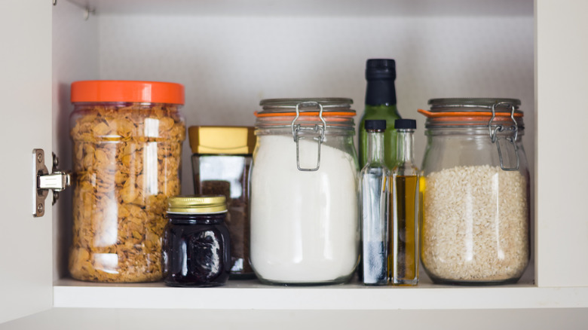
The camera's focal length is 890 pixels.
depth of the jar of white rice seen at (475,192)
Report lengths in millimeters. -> 915
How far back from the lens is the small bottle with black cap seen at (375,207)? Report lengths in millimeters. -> 928
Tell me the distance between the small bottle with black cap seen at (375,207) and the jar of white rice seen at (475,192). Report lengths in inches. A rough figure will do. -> 4
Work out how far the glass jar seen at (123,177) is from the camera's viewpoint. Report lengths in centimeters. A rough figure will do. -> 94
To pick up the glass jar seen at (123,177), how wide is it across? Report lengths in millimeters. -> 113
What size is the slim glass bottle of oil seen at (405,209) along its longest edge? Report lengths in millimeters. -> 174
